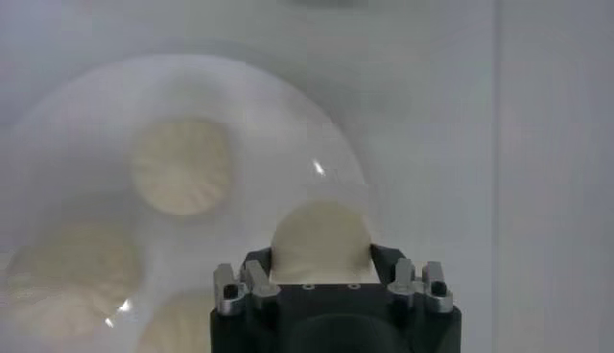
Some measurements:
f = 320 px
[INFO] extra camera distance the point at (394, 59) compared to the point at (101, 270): 0.115 m
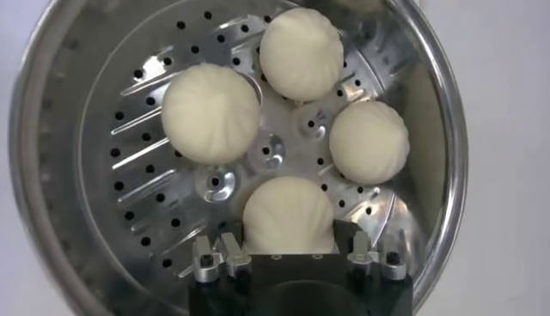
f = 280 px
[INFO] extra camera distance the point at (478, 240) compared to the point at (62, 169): 0.160 m
